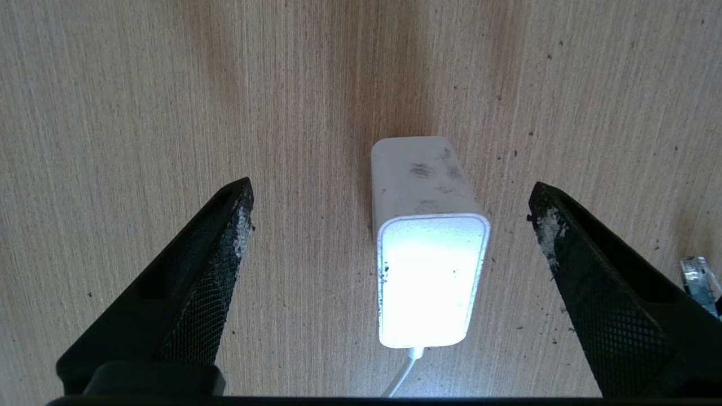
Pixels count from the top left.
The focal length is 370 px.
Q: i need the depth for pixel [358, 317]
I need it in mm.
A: About 171mm.
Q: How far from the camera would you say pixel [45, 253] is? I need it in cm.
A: 16.2cm.
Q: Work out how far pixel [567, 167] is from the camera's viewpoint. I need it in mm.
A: About 152mm from the camera.
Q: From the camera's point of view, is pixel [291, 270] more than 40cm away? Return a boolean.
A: False
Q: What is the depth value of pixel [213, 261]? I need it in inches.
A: It's 3.3in away.
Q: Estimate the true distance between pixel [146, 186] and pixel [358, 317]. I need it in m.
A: 0.108m or so.
